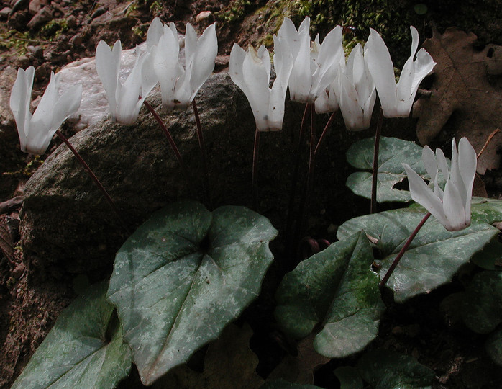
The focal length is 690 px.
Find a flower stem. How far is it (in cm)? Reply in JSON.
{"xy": [295, 181], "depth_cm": 19.7}
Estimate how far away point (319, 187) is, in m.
0.214
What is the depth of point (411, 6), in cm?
22.8
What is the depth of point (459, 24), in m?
0.225
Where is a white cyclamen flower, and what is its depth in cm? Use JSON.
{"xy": [259, 81], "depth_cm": 16.4}
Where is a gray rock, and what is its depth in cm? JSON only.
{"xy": [162, 181], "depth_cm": 19.6}
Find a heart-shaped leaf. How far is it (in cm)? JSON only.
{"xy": [187, 280], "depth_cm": 16.8}
